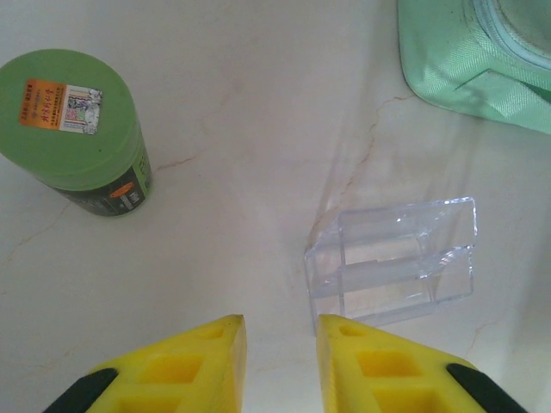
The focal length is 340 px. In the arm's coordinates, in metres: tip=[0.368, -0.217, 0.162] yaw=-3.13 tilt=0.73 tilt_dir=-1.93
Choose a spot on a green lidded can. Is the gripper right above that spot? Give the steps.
Green lidded can: at (77, 129)
Where the gripper would land: (214, 304)
Gap right in the image ≈ -0.066 m
Gap up in the image ≈ 0.069 m
Image right, in the arm's axes = (cos(yaw), sin(yaw)) = (cos(-3.13), sin(-3.13)) = (-1.000, -0.012)
Image up, in the arm's axes = (-sin(yaw), cos(yaw)) = (0.012, -1.000)
Move = gap right · image right + gap up · image up = -0.066 · (-1.000, -0.012) + 0.069 · (0.012, -1.000) = (0.067, -0.068) m
Target = tip + move = (0.368, -0.217) + (0.067, -0.068) = (0.435, -0.285) m
Length of the move = √(0.067² + (-0.068)²) = 0.095 m
Lined up (within 0.02 m)? 0.095 ≥ 0.02, so no
